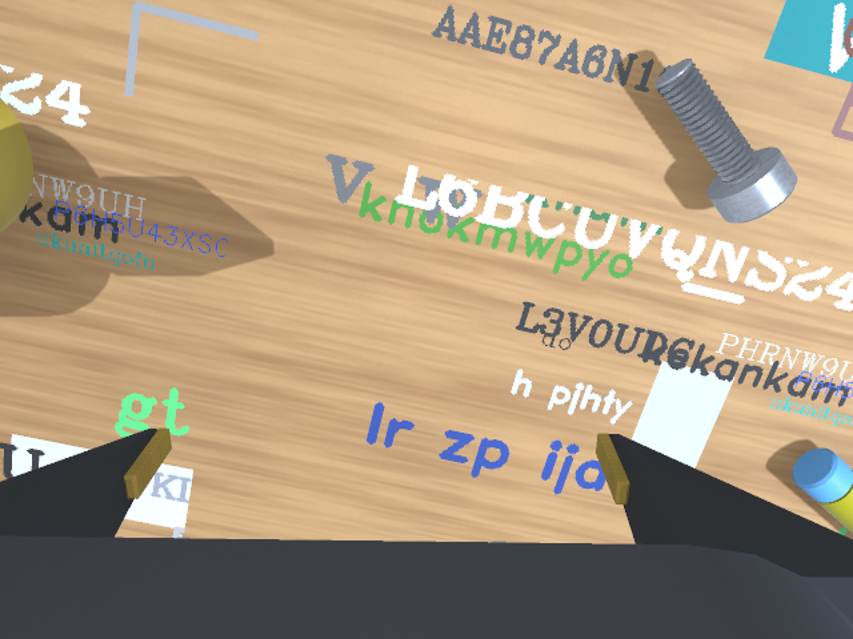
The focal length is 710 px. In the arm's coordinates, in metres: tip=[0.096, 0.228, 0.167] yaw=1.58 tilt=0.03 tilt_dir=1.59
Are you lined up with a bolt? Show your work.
Bolt: pixel (727, 149)
Where the gripper would land: (397, 278)
Offset right in the picture ≈ 0.095 m
Offset up in the picture ≈ 0.044 m
Picture right, in the arm's axes = (cos(yaw), sin(yaw)) = (cos(1.58), sin(1.58)) = (-0.009, 1.000)
Picture up, in the arm's axes = (-sin(yaw), cos(yaw)) = (-1.000, -0.009)
Move = offset right × picture right + offset up × picture up = 0.095 × (-0.009, 1.000) + 0.044 × (-1.000, -0.009) = (-0.045, 0.095) m
New position = tip + move = (0.096, 0.228) + (-0.045, 0.095) = (0.051, 0.323) m
Distance to move = √((-0.045)² + 0.095²) = 0.105 m
Lined up (within 0.02 m)? 0.105 ≥ 0.02, so no
